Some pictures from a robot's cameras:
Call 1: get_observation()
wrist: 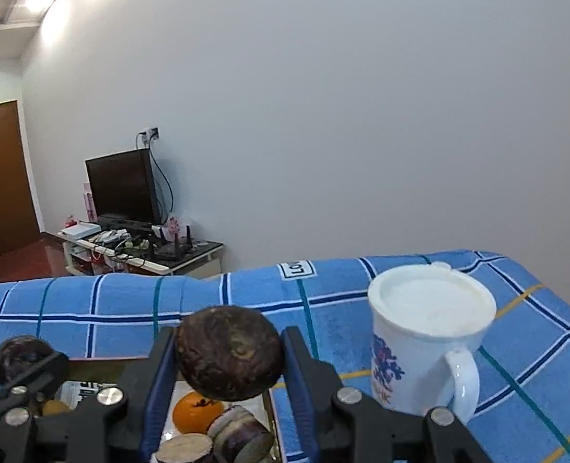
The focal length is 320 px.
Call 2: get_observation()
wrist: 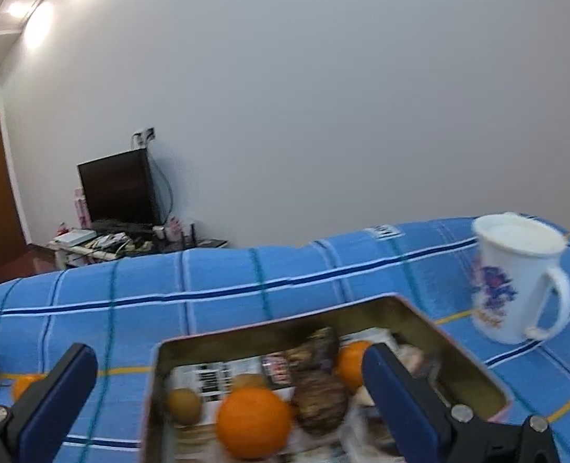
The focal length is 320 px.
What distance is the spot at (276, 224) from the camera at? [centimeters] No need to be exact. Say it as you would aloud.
One hundred forty-eight centimetres.

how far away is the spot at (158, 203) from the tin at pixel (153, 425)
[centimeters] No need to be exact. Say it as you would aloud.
One hundred seventy-four centimetres.

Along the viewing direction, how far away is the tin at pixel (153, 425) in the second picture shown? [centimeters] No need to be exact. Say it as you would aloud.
Fifteen centimetres.

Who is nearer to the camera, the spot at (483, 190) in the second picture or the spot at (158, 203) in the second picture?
The spot at (483, 190) in the second picture.

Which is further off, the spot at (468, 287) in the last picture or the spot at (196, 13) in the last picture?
The spot at (196, 13) in the last picture.

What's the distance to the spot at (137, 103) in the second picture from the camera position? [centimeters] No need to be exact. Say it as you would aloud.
One hundred sixty-six centimetres.

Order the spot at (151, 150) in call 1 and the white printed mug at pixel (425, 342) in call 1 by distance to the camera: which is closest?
The white printed mug at pixel (425, 342) in call 1.

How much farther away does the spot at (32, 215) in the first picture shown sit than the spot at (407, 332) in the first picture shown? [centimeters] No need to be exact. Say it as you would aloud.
Three hundred twenty-three centimetres.

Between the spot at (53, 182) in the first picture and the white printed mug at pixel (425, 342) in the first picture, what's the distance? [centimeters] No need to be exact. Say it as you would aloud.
Three hundred eighty-four centimetres.

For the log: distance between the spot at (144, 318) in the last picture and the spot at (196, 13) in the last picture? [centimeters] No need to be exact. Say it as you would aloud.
One hundred fifty-nine centimetres.

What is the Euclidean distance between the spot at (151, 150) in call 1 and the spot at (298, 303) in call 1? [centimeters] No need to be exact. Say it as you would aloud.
One hundred seventy-four centimetres.

